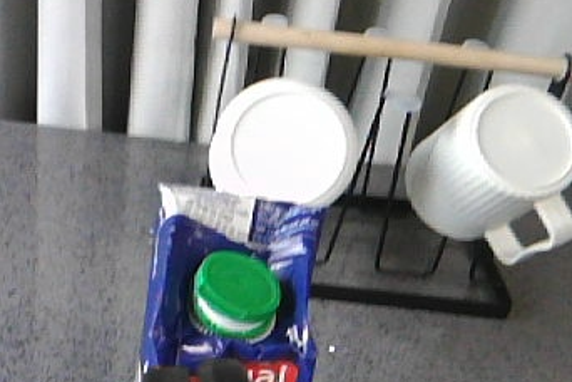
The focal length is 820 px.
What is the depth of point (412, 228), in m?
0.660
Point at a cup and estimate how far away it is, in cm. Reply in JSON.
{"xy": [500, 161], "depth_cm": 49.1}
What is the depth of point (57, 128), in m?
0.736
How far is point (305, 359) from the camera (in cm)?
27.3
